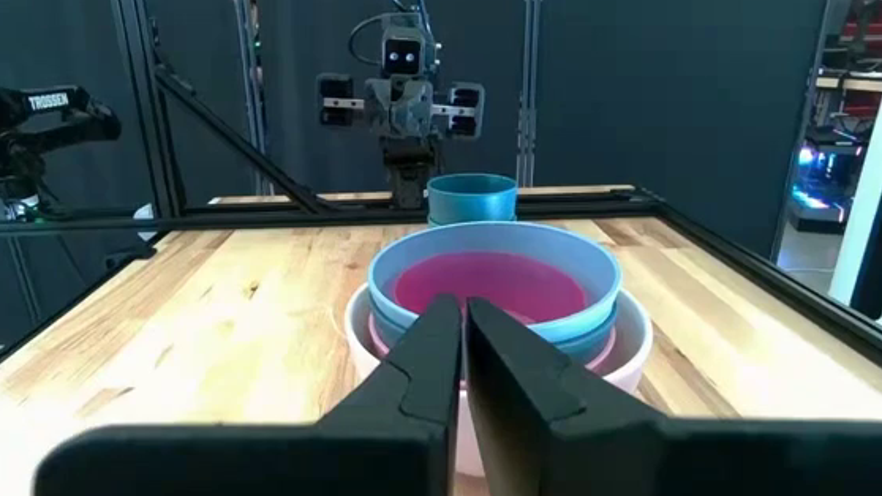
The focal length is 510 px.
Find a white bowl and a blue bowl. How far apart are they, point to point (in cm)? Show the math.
White bowl: pixel (620, 368), depth ~ 26.0 cm
Blue bowl: pixel (471, 196), depth ~ 42.0 cm
Gap across the image ~ 11.5 cm
Depth gap = 42.0 - 26.0 = 16.0 cm
Distance = sqrt(gap across the image**2 + depth gap**2) = sqrt(11.5**2 + 16.0**2) = 19.7 cm
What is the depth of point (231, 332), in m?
0.484
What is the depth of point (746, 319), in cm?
47.5
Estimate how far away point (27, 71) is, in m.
1.695
